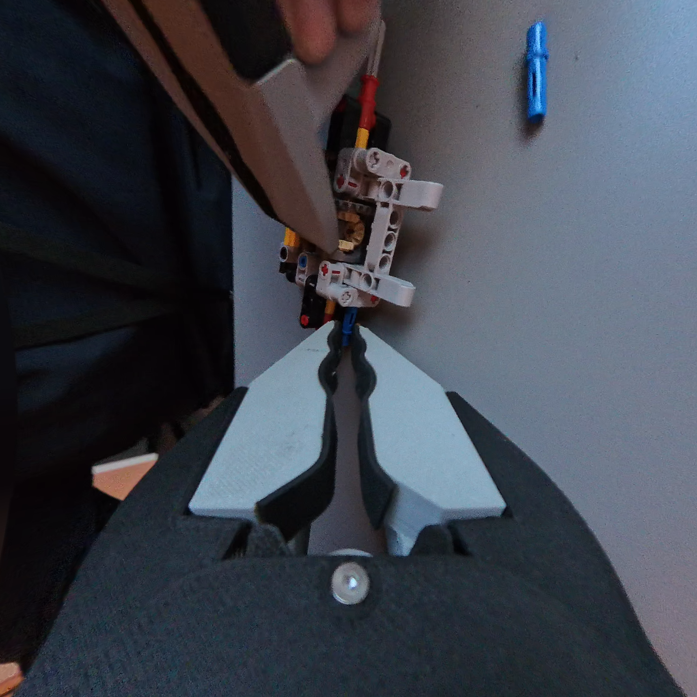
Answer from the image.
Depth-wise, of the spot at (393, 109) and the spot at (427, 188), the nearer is the spot at (427, 188).
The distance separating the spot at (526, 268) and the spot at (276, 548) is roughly 101 mm.
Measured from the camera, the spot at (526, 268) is 102 mm away.
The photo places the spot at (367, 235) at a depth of 135 mm.
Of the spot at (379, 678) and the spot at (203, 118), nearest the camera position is the spot at (379, 678).
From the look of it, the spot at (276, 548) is 56 mm from the camera.
